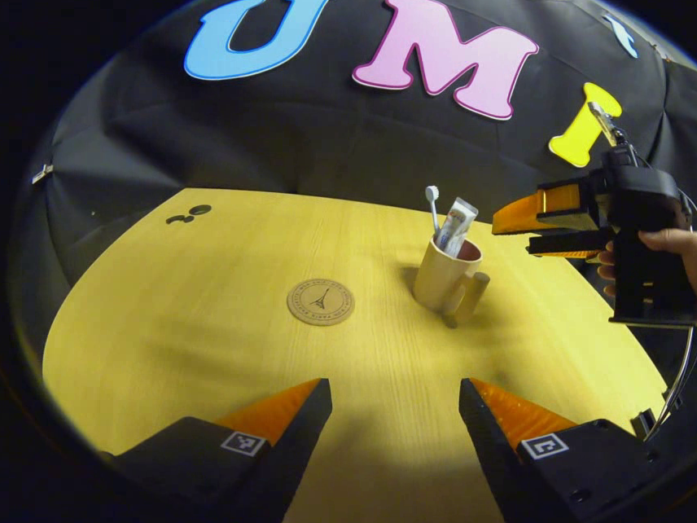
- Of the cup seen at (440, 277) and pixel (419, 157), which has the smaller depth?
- The cup seen at (440, 277) is in front.
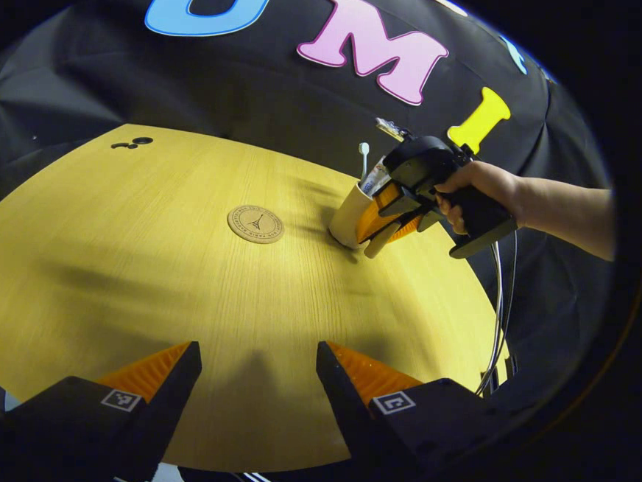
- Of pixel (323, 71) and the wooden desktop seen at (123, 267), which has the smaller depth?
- The wooden desktop seen at (123, 267) is in front.
